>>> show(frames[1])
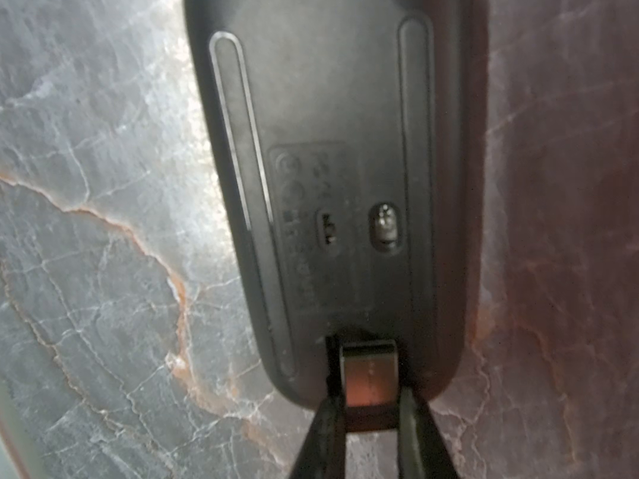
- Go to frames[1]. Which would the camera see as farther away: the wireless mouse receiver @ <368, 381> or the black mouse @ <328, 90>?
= wireless mouse receiver
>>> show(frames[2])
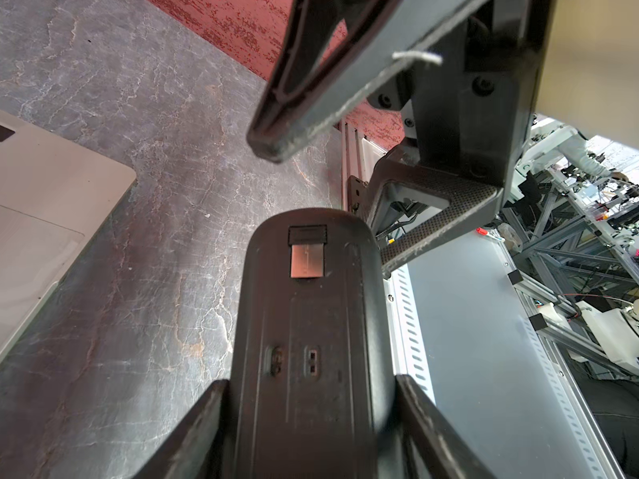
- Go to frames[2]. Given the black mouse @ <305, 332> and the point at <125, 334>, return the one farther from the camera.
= point at <125, 334>
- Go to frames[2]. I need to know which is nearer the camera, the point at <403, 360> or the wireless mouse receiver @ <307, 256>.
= wireless mouse receiver @ <307, 256>
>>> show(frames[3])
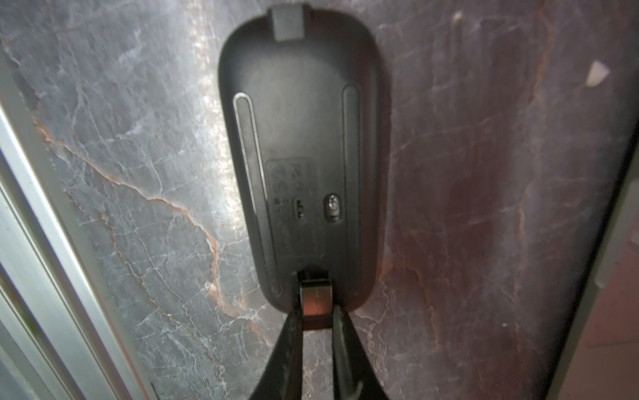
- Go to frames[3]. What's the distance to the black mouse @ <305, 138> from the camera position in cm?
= 7.0
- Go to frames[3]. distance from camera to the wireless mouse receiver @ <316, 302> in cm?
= 8.8
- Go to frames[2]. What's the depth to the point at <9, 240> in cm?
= 18.7
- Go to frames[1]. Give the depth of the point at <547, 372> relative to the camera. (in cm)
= 12.4
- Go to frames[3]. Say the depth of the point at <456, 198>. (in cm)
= 10.7
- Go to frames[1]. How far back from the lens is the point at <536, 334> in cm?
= 11.8
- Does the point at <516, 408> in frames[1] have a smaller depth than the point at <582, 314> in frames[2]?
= Yes
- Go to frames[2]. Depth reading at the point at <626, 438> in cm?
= 56.8
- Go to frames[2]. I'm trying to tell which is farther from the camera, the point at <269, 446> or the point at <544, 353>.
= point at <544, 353>
